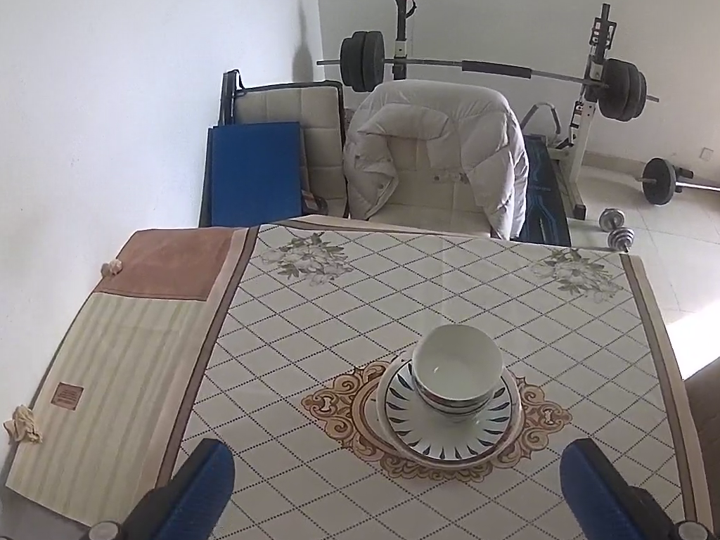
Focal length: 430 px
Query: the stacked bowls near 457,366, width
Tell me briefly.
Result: Maybe 11.3cm.
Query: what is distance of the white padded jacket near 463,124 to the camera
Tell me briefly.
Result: Around 113.4cm.
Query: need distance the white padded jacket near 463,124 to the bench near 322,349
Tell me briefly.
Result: Looks like 82.3cm.
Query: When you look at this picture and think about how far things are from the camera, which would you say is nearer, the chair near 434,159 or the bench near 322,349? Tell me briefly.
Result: The bench is closest.
